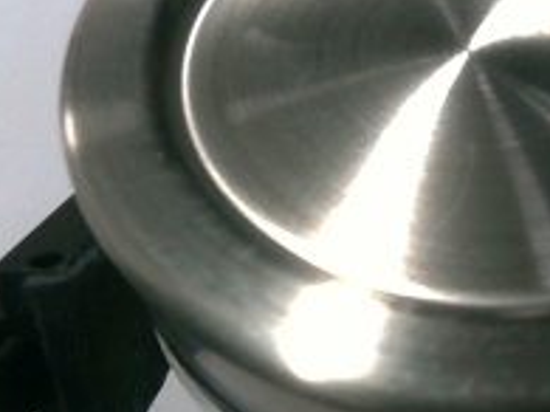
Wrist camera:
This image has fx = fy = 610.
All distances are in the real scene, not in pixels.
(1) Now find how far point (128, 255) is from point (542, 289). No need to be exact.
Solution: 4 cm
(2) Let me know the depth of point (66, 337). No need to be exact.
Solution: 8 cm
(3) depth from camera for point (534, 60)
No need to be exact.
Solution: 7 cm
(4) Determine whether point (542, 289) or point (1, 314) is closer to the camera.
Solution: Point (542, 289)
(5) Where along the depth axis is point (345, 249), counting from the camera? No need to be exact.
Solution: 6 cm
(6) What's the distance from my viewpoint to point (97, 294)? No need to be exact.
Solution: 8 cm
